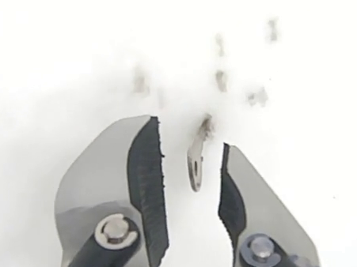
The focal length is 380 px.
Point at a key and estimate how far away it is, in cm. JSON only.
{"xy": [198, 167], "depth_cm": 15.5}
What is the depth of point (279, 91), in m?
0.161
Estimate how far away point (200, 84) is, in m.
0.146
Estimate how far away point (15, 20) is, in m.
0.116
